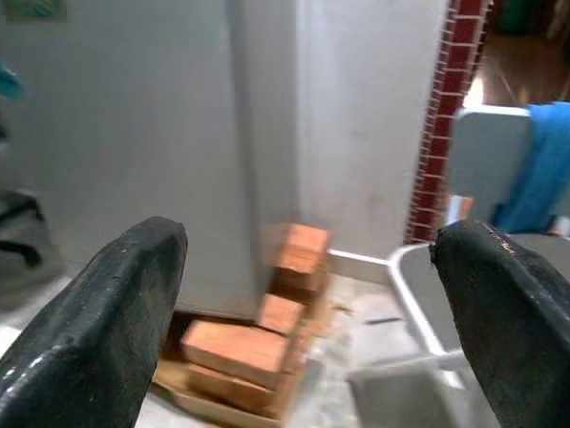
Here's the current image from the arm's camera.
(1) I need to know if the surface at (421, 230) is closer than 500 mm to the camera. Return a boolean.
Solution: false
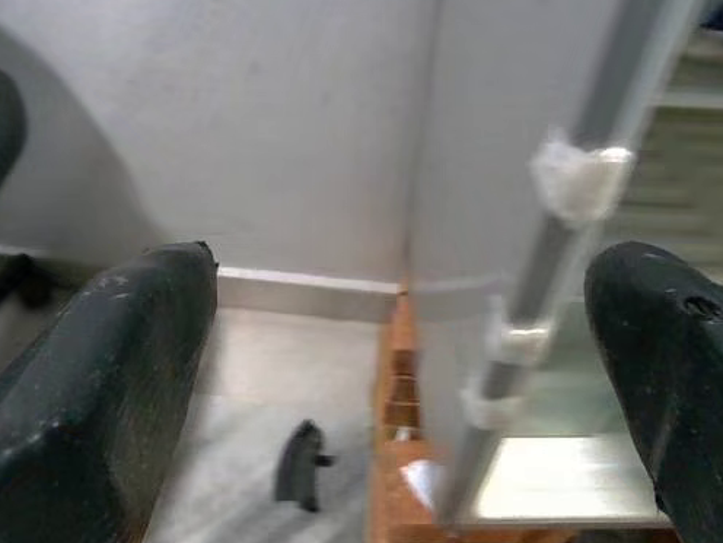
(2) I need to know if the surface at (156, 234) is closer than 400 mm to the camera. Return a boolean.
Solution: false
